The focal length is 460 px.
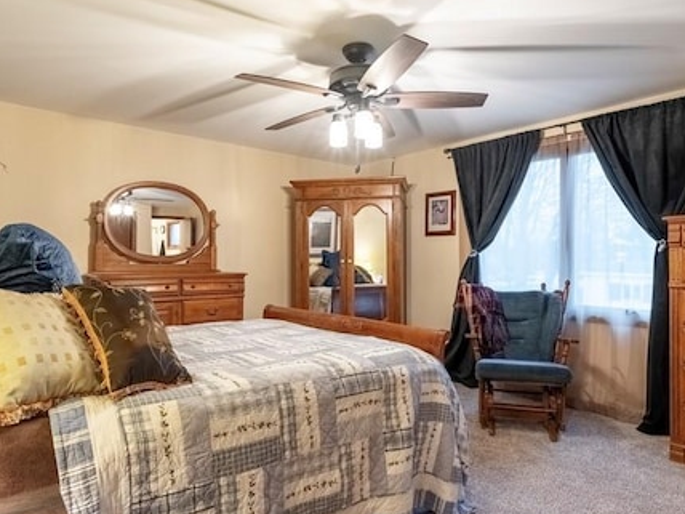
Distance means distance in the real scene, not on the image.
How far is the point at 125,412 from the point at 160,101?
8.48 feet

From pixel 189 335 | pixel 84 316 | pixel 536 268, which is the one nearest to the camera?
pixel 84 316

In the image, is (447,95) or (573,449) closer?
(447,95)

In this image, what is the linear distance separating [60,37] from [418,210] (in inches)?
135

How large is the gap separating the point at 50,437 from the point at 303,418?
788 millimetres

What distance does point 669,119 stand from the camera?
312 cm

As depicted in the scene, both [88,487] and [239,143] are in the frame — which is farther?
[239,143]

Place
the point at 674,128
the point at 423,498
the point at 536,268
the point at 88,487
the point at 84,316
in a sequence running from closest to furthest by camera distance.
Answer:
the point at 88,487 < the point at 84,316 < the point at 423,498 < the point at 674,128 < the point at 536,268

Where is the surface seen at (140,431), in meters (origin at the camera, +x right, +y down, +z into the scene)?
(-0.60, 0.51, 1.33)

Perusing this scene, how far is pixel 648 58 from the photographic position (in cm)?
262

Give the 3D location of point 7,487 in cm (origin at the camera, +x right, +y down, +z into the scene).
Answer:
(-90, 62, 119)

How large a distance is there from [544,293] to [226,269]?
2.89 metres

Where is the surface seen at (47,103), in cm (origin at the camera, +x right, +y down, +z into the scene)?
(-217, -113, 329)

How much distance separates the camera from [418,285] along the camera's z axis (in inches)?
190

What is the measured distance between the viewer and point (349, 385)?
1.80 m

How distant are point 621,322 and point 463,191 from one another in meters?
1.69

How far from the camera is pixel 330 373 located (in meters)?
1.78

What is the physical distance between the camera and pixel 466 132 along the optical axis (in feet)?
13.4

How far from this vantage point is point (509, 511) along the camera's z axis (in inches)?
84.8

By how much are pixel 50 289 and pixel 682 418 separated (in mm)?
3341

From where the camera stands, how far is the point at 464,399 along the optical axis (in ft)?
12.5

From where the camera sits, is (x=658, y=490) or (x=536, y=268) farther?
(x=536, y=268)

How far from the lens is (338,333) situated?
260 centimetres
